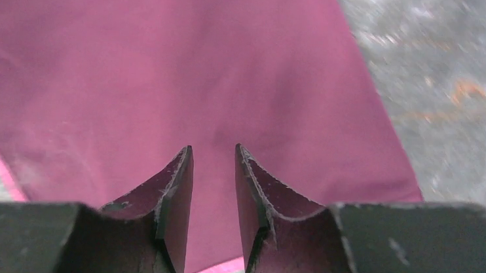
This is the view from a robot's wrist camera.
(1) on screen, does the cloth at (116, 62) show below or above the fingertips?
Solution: In the frame, the cloth at (116, 62) is above the fingertips.
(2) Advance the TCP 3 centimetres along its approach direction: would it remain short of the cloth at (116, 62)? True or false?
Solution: True
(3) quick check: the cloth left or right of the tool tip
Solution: The side of the gripper that the cloth is on is the left.
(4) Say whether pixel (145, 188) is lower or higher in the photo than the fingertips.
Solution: In the photo, pixel (145, 188) appears lower than the fingertips.
